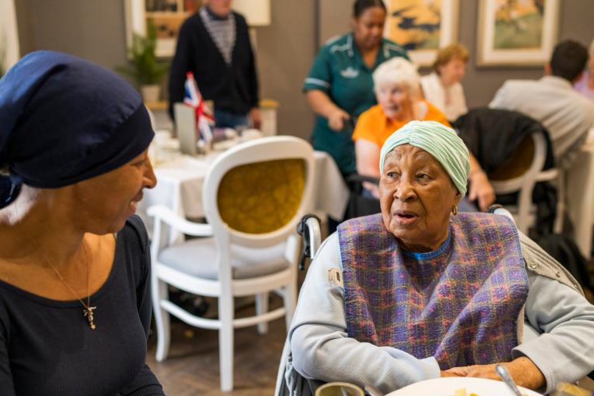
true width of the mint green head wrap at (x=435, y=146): 15 cm
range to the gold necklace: 177 cm
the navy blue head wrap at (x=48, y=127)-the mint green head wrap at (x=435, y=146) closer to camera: the navy blue head wrap
